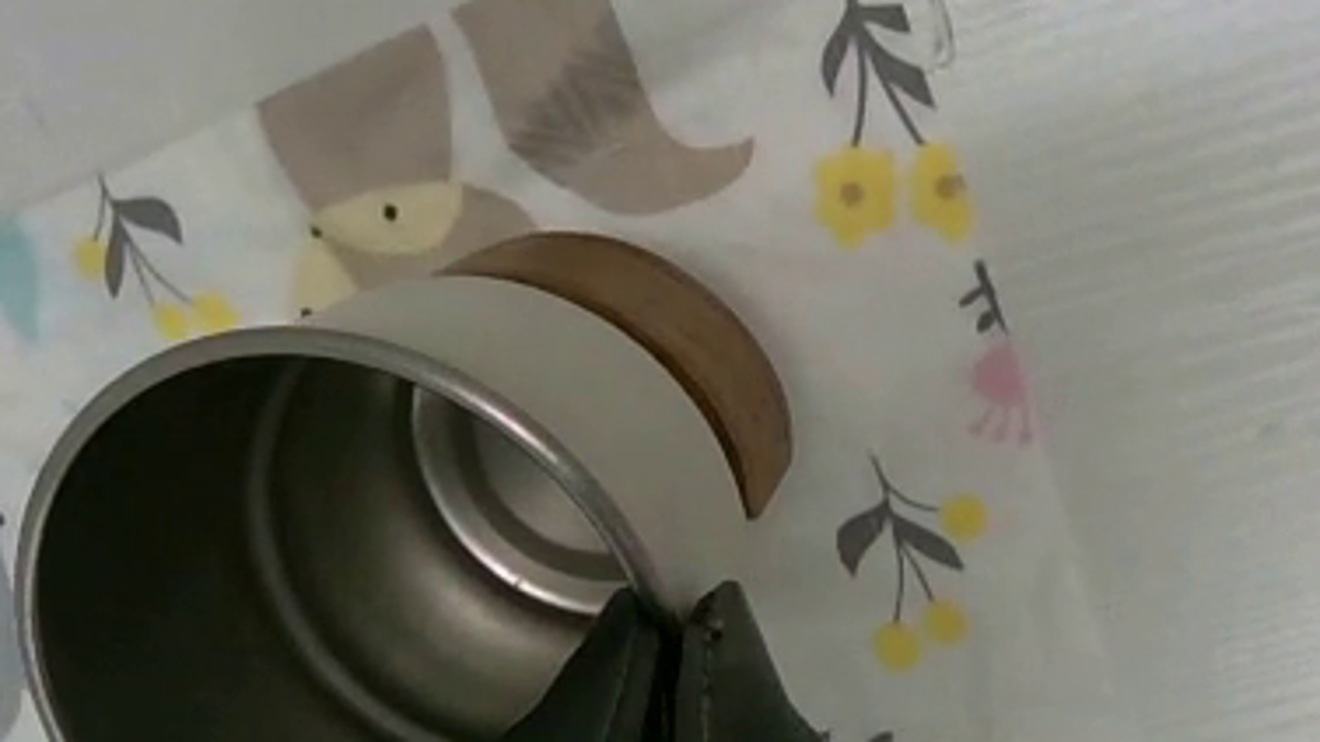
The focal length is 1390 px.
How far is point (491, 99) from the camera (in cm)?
22.0
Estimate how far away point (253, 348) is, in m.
0.15
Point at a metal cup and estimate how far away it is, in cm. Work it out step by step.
Pixel: (323, 544)
Edges: (54, 741), (696, 284)
Size in the image = √((696 - 54)² + (741 - 284)²) = 788 px
Real size ≈ 10.8 cm
Depth = focal length · real size / size in the image = 1390 · 10.8 / 788 = 19.1 cm
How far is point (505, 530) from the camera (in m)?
0.22
